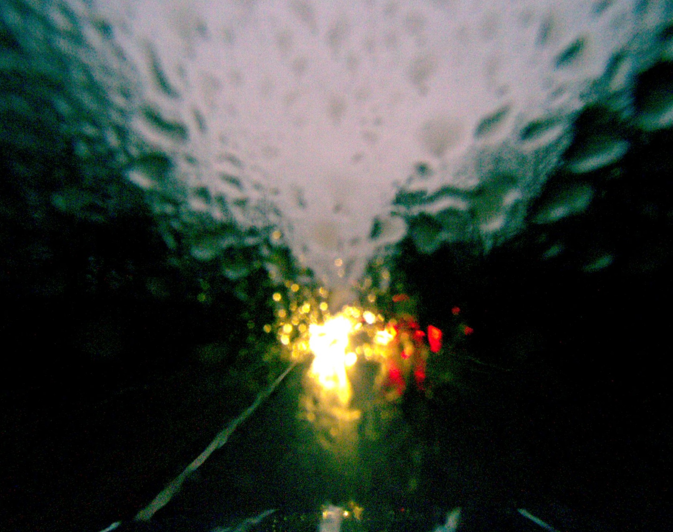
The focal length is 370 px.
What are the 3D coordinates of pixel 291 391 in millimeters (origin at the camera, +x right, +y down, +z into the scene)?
(-1078, 3003, 8487)

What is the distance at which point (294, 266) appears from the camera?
50782 mm

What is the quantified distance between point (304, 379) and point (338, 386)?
1447 millimetres

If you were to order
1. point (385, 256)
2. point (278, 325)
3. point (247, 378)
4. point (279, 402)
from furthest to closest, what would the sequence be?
point (385, 256), point (278, 325), point (247, 378), point (279, 402)

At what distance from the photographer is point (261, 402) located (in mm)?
7424

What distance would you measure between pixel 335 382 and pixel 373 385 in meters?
1.11

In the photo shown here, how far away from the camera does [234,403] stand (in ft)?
25.0

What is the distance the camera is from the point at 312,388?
28.8 ft

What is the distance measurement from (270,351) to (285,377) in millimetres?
11704

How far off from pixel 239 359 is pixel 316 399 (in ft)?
38.6

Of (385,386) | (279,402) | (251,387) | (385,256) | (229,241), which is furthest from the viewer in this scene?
(385,256)

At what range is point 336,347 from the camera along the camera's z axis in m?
32.2

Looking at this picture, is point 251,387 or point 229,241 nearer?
point 251,387

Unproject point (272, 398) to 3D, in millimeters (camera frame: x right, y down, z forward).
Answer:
(-1413, 2889, 7694)

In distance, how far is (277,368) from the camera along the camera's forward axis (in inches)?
525

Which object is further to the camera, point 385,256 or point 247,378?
point 385,256

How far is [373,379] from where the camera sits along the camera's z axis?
9.90 meters

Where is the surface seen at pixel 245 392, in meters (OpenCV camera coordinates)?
(-2.30, 3.16, 8.89)

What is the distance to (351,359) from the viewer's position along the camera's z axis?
596 inches

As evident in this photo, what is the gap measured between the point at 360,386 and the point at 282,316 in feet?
194

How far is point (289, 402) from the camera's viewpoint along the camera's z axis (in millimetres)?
7315

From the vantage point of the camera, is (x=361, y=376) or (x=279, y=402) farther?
(x=361, y=376)

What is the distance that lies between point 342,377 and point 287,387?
1964 mm
